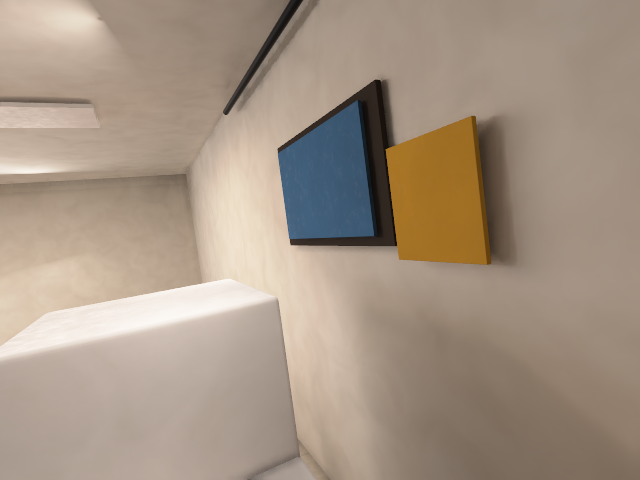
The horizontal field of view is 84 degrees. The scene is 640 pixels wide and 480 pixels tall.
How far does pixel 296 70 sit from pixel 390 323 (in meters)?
1.595

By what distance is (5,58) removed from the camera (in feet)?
7.572

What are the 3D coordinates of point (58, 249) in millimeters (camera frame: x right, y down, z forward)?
(-4619, 168, 6320)

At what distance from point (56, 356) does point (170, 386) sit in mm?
325

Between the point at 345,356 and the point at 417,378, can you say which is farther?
the point at 345,356

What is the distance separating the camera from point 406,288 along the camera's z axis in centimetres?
155.2

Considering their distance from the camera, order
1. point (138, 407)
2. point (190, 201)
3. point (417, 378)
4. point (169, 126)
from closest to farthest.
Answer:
point (138, 407), point (417, 378), point (169, 126), point (190, 201)

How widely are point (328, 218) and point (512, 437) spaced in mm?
1237

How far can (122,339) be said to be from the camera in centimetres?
107.2

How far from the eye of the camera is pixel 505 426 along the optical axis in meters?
1.194

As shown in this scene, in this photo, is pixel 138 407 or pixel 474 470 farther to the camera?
pixel 474 470

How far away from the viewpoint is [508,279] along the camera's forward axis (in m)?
1.107

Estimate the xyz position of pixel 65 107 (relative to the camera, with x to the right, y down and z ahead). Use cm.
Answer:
(-216.1, -112.5, 303.8)

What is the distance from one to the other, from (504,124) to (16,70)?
310.9 centimetres

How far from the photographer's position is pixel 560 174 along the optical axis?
0.930 m

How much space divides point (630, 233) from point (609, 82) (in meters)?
0.346

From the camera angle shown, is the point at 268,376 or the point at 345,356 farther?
the point at 345,356

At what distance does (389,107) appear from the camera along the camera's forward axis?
1.485m

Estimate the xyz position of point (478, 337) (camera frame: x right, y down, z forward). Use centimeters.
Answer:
(55.0, 33.8, 124.2)

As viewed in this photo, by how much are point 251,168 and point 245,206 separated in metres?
0.498

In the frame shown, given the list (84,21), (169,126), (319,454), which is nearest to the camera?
(84,21)

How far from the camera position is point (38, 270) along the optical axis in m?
6.191

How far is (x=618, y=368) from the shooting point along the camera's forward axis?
87.5 centimetres
